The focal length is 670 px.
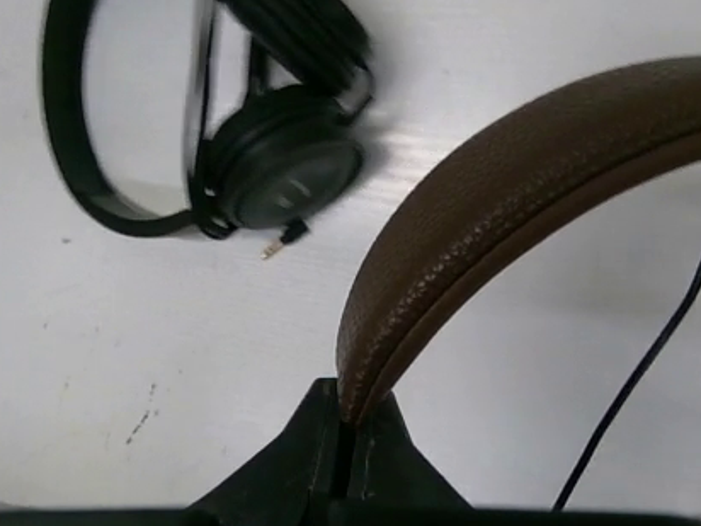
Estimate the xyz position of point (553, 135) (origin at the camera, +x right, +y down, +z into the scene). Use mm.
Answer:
(33, -20, 108)

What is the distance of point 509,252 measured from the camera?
0.10 metres

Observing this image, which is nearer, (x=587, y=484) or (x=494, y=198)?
(x=494, y=198)

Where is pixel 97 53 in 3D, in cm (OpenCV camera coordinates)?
(-12.7, -10.5, 35.3)

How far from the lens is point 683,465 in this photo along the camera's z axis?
299 mm

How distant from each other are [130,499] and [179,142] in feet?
0.65

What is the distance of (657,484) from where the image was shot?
303 mm

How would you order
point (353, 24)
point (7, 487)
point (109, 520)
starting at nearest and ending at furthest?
1. point (109, 520)
2. point (353, 24)
3. point (7, 487)

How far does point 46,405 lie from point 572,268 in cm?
29.5

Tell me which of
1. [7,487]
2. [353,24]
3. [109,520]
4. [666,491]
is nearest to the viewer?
[109,520]

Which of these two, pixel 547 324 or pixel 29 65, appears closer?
pixel 547 324

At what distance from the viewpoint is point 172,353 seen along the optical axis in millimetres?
358

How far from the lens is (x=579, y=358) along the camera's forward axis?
308 millimetres

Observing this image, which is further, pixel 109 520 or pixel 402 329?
pixel 402 329

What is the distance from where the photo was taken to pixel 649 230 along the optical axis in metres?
0.30

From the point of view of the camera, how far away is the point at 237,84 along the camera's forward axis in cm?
33.6

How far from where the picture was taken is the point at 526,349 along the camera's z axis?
31.3 centimetres

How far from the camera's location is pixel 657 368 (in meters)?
0.30

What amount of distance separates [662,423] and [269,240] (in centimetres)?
20.9

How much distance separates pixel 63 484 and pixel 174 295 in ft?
0.44

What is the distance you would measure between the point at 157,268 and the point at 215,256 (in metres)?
0.03

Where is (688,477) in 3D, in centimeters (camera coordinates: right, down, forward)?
(16.0, 10.1, 29.9)

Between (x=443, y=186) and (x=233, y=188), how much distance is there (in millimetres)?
174
